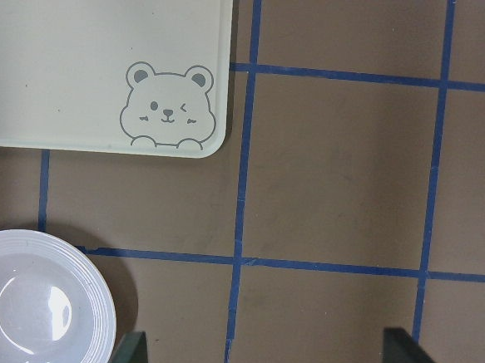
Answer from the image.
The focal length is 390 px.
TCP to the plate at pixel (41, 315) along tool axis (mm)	310
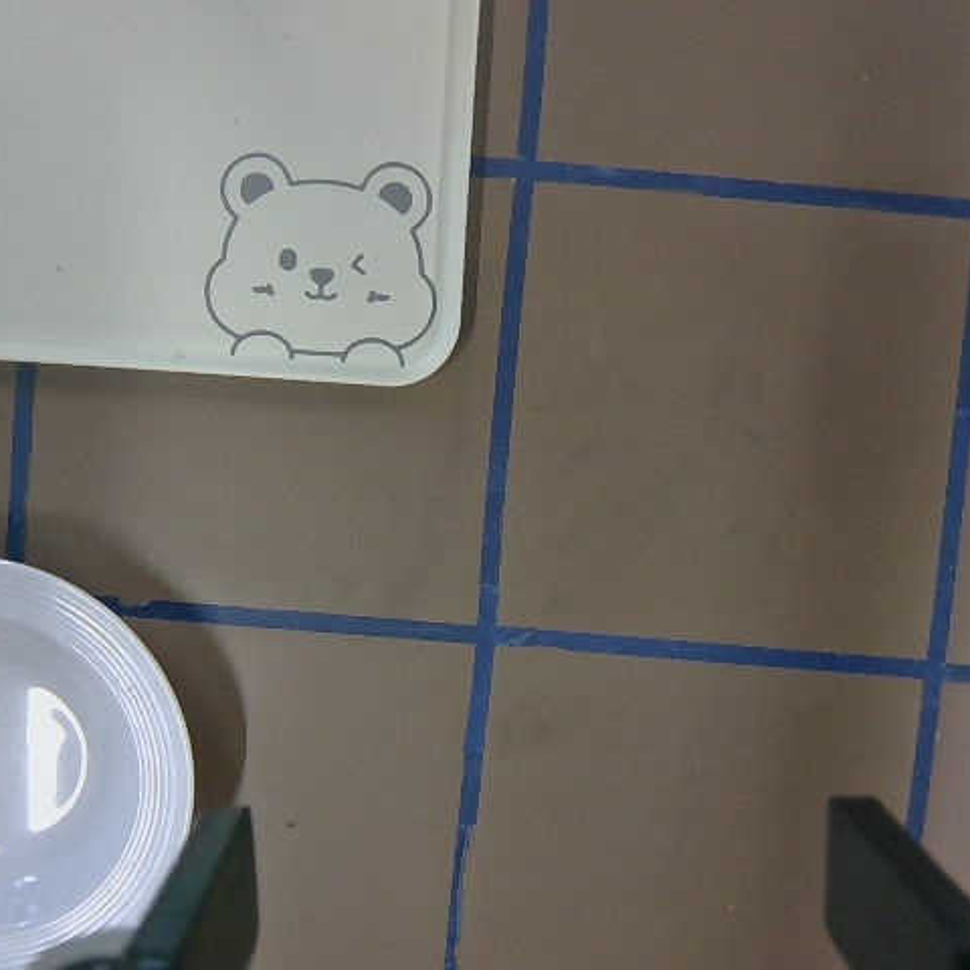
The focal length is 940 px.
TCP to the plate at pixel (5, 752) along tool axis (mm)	314
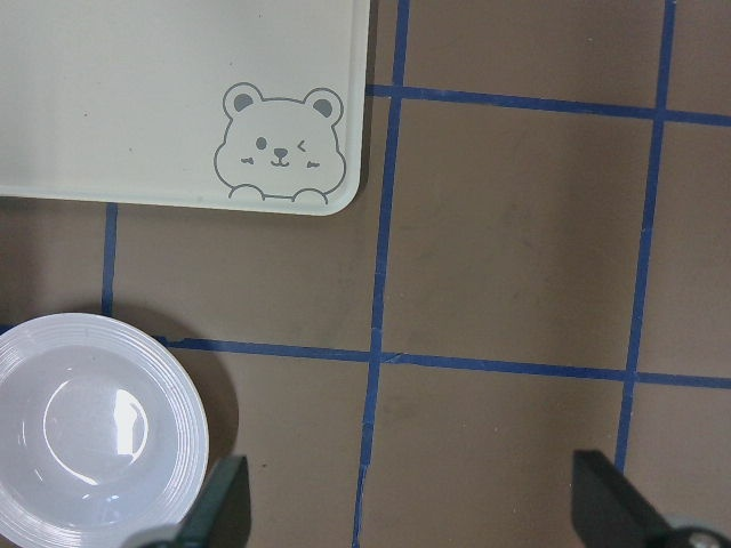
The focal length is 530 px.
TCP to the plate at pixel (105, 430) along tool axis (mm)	310
